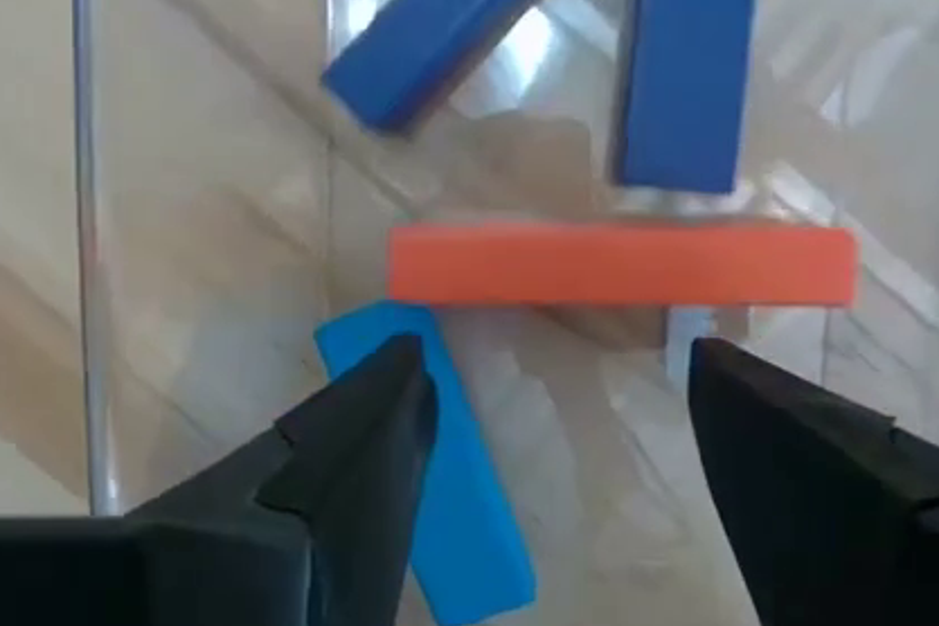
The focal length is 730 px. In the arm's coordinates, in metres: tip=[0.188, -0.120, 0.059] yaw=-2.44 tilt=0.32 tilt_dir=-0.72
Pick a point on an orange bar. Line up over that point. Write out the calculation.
Orange bar: pixel (620, 264)
Going straight down, the gripper lands at: (552, 305)
Gap right in the picture ≈ 0.011 m
Gap up in the picture ≈ 0.013 m
Picture right, in the arm's axes = (cos(yaw), sin(yaw)) = (cos(-2.44), sin(-2.44)) = (-0.764, -0.645)
Picture up, in the arm's axes = (-sin(yaw), cos(yaw)) = (0.645, -0.764)
Move = gap right × picture right + gap up × picture up = 0.011 × (-0.764, -0.645) + 0.013 × (0.645, -0.764) = (0.000, -0.017) m
Target = tip + move = (0.188, -0.120) + (0.000, -0.017) = (0.188, -0.137) m
Length of the move = √(0.000² + (-0.017)²) = 0.017 m
Lined up to begin with (within 0.02 m)? 0.017 < 0.02, so yes
